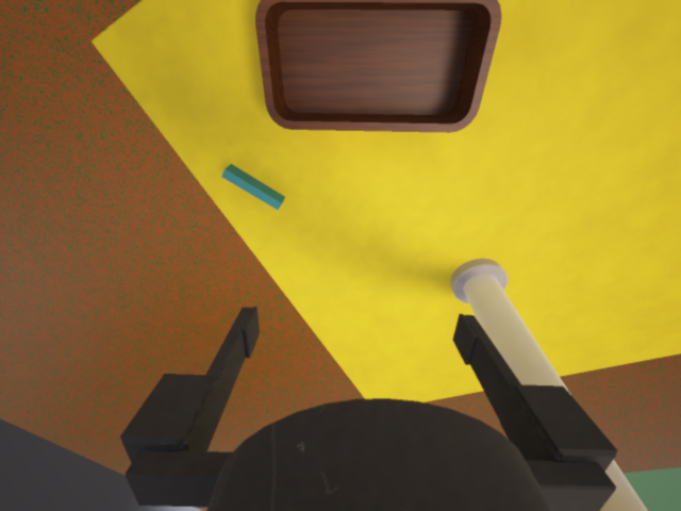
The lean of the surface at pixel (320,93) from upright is 90°.
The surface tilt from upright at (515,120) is 90°.
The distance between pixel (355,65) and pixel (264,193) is 19 centimetres.
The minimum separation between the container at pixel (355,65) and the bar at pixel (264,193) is 10 centimetres.
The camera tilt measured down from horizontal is 55°.
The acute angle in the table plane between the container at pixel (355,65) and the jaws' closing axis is 2°.
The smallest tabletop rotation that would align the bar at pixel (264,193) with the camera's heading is 59°.
